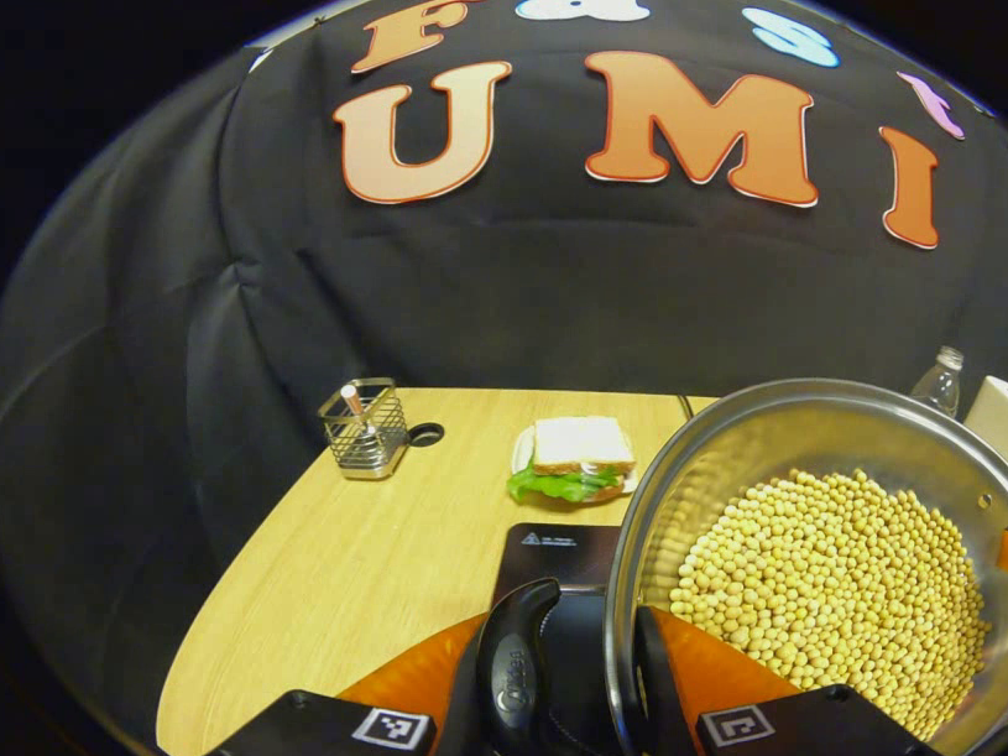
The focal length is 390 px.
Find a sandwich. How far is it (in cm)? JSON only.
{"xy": [578, 470], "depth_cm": 37.7}
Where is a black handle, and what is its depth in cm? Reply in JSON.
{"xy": [512, 668], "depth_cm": 9.0}
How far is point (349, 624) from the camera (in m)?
0.248
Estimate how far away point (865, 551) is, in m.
0.168
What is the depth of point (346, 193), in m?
0.424
